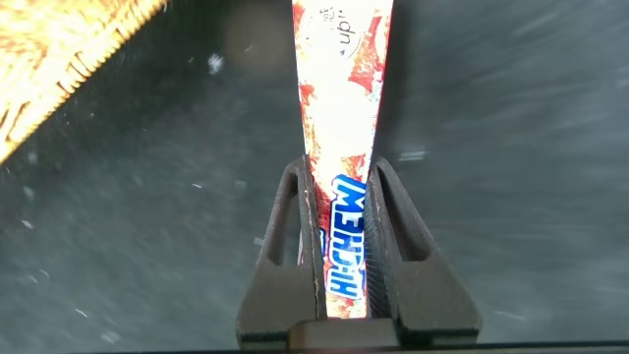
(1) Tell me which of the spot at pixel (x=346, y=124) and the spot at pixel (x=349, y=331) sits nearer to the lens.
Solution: the spot at pixel (x=349, y=331)
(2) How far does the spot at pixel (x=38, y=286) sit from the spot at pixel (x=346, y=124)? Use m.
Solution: around 0.172 m
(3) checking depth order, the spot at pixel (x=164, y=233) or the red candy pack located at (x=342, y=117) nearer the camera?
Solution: the red candy pack located at (x=342, y=117)
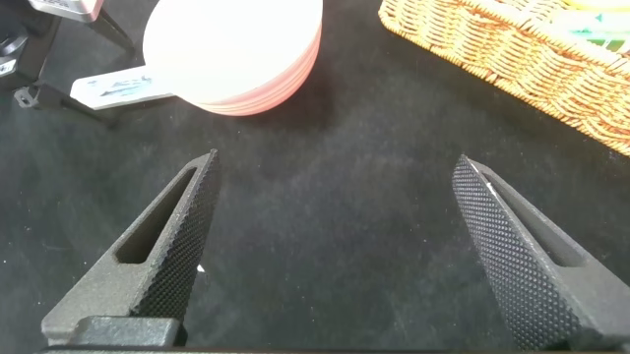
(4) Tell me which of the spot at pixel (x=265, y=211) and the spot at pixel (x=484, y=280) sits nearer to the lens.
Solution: the spot at pixel (x=484, y=280)
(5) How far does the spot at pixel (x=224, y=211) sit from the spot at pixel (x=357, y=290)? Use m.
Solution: around 0.128 m
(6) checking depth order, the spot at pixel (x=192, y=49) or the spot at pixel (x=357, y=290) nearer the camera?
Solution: the spot at pixel (x=357, y=290)
